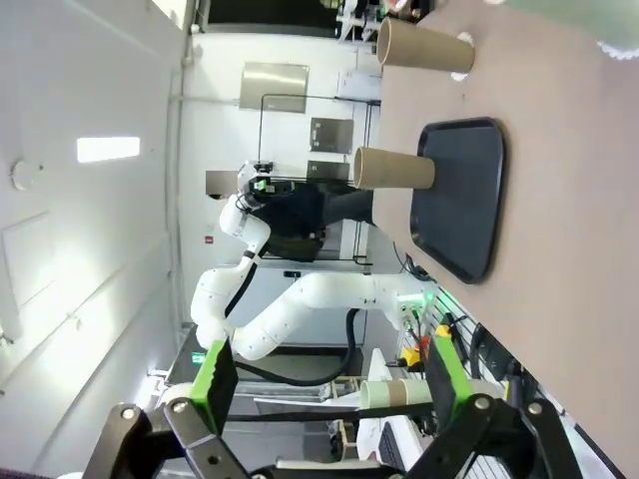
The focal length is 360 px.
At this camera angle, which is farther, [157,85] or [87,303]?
[157,85]

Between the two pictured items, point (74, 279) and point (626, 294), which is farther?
point (74, 279)

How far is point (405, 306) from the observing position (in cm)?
104.9

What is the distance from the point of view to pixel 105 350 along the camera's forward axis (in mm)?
2485

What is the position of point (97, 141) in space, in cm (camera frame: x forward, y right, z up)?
(231.8, -172.6, 86.0)

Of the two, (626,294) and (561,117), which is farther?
(561,117)

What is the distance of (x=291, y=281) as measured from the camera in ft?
14.230

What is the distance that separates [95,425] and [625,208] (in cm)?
319.4

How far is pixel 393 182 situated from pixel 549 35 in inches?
16.58

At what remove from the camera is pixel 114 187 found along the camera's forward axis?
2674 millimetres

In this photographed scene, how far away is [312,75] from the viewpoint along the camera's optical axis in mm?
4006

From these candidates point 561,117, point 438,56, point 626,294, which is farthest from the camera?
point 438,56

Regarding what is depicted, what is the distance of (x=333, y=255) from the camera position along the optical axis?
458.0 centimetres

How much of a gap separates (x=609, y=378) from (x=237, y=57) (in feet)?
15.119

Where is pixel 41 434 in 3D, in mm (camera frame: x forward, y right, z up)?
(1509, -1702, -1103)

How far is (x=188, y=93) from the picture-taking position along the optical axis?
3950mm

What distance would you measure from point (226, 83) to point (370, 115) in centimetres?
181.1

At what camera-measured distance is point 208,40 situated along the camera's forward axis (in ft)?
12.513

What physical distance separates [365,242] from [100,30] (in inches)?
147.76

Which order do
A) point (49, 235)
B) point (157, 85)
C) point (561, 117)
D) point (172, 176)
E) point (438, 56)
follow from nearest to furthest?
point (561, 117) → point (438, 56) → point (49, 235) → point (157, 85) → point (172, 176)

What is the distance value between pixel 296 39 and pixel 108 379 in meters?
4.187

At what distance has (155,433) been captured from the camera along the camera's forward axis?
0.091 metres

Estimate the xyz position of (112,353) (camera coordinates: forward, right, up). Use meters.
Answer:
(2.666, -1.798, -0.865)
